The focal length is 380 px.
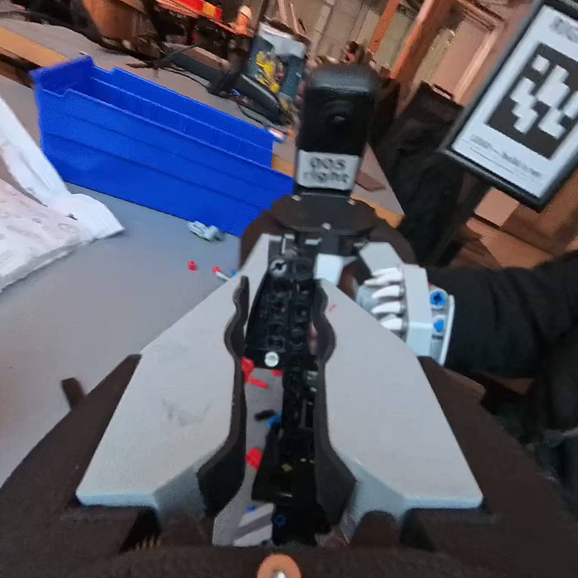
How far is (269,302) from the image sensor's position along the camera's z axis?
13.4cm

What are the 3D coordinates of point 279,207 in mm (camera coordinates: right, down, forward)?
(-7, -54, 265)

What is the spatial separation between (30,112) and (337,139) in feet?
1.762

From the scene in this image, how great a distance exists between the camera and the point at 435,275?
18.53 inches

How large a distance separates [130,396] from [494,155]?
0.889 m

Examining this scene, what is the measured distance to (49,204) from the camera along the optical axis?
0.388 metres

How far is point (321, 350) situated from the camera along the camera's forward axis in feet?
0.348

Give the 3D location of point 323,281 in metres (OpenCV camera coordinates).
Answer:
(0.012, -0.001, 0.128)

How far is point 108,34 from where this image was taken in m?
0.776

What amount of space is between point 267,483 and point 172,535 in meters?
0.086

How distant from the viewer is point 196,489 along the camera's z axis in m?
0.064

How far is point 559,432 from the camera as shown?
348 mm

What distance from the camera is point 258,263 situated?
0.710ft

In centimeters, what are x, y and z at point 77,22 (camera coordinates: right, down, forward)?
(-45.3, -56.2, 84.6)

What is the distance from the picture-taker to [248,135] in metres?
0.629
